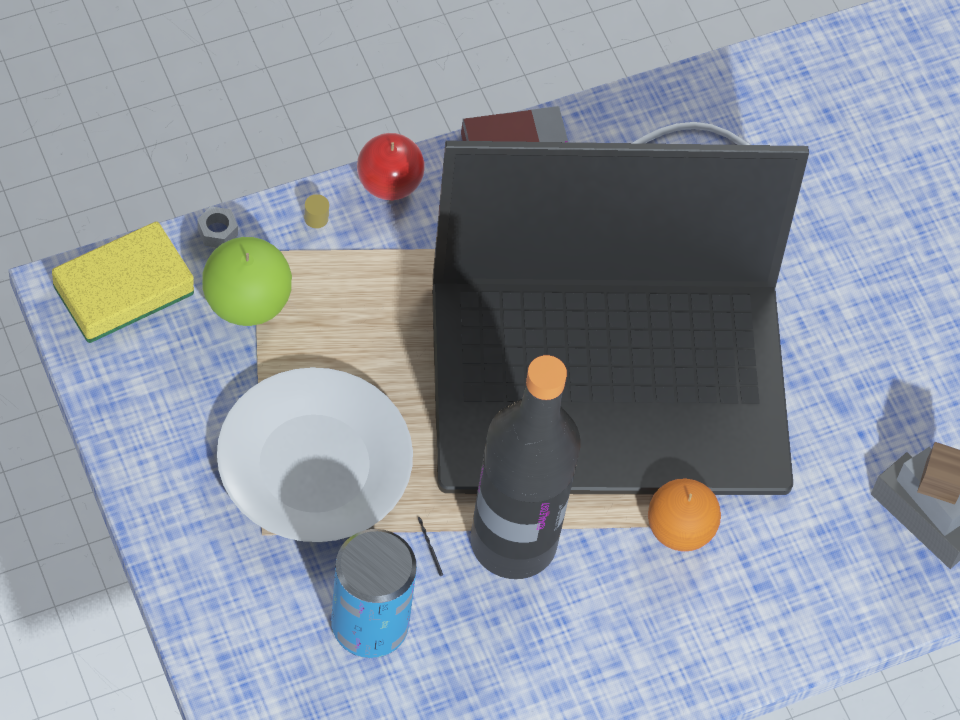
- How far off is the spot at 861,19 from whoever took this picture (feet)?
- Approx. 9.3 ft
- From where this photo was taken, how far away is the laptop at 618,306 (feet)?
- Approx. 8.7 ft
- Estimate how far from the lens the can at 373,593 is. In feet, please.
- Approx. 7.8 ft
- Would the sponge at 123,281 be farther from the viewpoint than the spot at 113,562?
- No
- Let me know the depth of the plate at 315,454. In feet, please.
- Approx. 8.4 ft
